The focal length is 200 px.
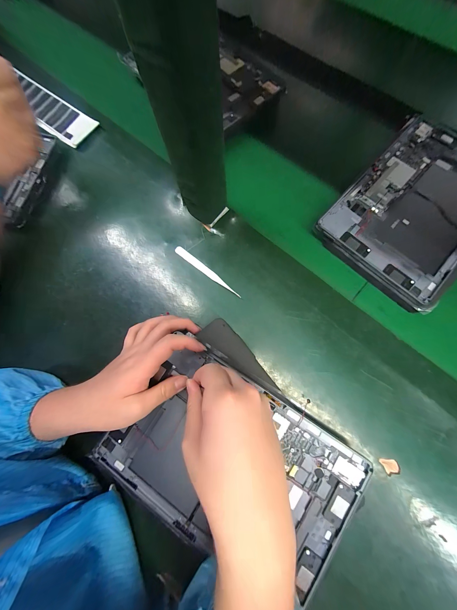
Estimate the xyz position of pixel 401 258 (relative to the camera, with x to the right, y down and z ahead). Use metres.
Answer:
(0.217, -0.058, 0.256)

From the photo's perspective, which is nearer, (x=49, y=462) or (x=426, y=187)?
(x=49, y=462)

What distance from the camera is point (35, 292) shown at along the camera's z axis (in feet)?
0.984

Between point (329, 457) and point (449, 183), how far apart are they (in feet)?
1.270

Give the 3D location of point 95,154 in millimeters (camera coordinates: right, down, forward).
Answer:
(-231, -261, 354)

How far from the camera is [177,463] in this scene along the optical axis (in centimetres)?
22.9

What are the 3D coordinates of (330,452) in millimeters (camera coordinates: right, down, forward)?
(107, 154, 214)

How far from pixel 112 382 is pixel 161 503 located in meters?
0.142

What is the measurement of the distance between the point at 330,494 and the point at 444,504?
12.7cm

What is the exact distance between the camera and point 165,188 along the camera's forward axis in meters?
0.316

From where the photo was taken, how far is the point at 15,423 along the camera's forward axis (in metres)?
0.203

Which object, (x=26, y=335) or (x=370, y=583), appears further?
(x=26, y=335)

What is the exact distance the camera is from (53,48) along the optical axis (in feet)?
1.973

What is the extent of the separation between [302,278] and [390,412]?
0.184m

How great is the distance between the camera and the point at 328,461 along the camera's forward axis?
0.212 m

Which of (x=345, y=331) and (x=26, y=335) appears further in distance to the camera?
(x=26, y=335)

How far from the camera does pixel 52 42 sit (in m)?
0.590

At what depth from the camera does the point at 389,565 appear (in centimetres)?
20.7

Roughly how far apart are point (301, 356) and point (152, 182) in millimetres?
339

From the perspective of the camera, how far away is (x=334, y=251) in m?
0.268

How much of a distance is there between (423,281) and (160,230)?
353 millimetres
